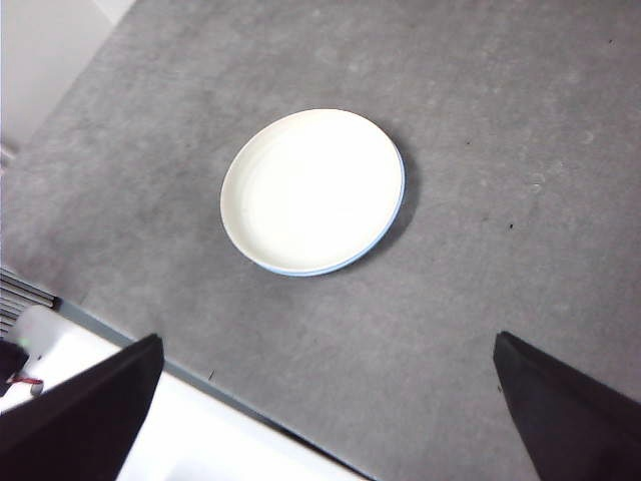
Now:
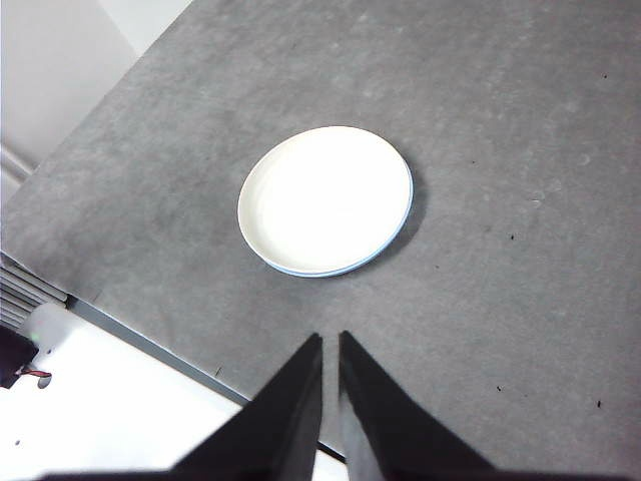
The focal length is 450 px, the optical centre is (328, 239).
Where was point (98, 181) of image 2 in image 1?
[76, 174]
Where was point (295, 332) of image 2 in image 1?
[288, 332]
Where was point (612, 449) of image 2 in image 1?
hidden
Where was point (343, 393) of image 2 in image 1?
on the gripper
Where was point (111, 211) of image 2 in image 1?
[92, 207]
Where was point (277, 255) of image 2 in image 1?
[266, 251]
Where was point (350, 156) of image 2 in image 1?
[337, 141]
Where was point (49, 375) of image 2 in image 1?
[41, 382]
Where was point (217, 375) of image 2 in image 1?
[211, 379]
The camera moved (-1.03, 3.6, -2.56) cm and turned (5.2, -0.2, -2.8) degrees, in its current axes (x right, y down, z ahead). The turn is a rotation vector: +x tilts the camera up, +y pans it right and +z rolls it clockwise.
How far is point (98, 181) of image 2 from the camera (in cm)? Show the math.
In image 1: (76, 174)
Lens distortion: small
With the camera's turn undone = (76, 174) rotated by (-5.2, 0.2, 2.8) degrees = (83, 203)
Parallax in y = 203 - 181 = 22 px
Pixels from centre = 203 - 239 = -36 px
Depth = (focal length × move down - pixels from centre × move ahead) / parallax = (450 × 3.6 - (-36) × (-2.56)) / 22 = (1620 - 92.16) / 22 = 1527.84 / 22 = 69.4 cm
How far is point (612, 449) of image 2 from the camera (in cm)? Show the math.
In image 1: hidden, so can't triangulate
Depth ≈ 33.7 cm
